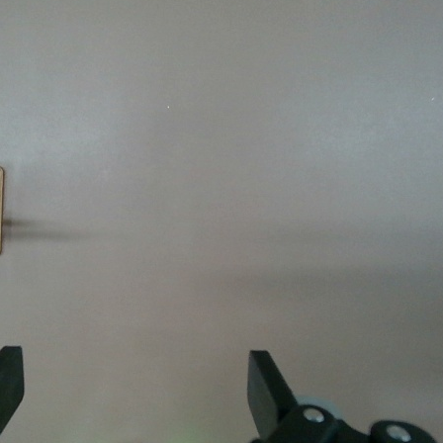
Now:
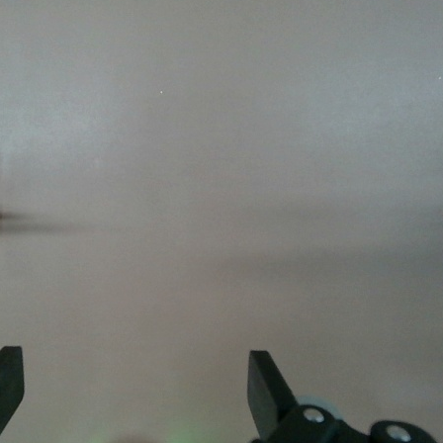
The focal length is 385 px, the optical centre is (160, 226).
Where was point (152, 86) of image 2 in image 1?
[160, 101]
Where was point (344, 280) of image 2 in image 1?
[343, 290]
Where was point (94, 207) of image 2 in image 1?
[101, 215]
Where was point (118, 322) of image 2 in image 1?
[121, 329]
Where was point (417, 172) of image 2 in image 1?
[412, 187]
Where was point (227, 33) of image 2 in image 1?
[232, 52]
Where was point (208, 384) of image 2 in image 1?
[209, 392]
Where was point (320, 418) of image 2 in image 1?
on the gripper
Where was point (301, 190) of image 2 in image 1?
[301, 202]
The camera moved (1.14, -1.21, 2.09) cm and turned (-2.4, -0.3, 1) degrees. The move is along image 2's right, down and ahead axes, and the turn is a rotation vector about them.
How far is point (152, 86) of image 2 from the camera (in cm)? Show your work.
Match in image 1: (160, 101)
Lens distortion: small
Corrected for the turn = (160, 101) rotated by (2.4, 0.3, -1) degrees = (160, 83)
Shift in x = 160 − 152 = 8 px, too small to triangulate
Depth ≈ 59.8 cm
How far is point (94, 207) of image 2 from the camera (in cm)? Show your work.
Match in image 1: (101, 215)
Lens distortion: small
Corrected for the turn = (101, 215) rotated by (2.4, 0.3, -1) degrees = (103, 200)
Shift in x = 103 − 94 = 9 px, too small to triangulate
Depth ≈ 63.0 cm
